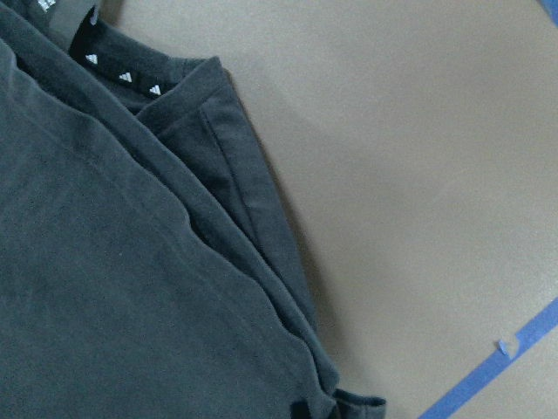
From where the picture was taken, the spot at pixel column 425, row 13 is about 19.1 cm away.
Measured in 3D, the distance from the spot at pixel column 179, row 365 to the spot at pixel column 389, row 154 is 14.9 cm.
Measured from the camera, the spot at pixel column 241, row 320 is 19.5 cm away.
